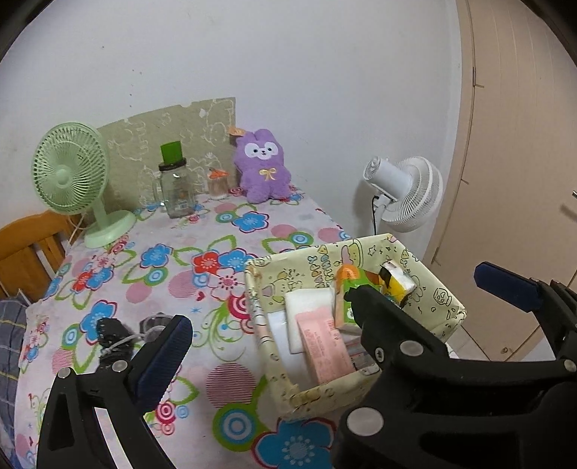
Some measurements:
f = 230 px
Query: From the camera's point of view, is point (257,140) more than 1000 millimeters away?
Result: no
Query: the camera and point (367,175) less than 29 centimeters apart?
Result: no
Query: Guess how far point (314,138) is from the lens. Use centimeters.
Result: 71.2 centimeters
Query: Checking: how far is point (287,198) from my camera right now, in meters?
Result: 0.613 meters
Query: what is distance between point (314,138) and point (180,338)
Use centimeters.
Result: 73.0 centimeters
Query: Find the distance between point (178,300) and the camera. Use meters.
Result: 0.313 meters
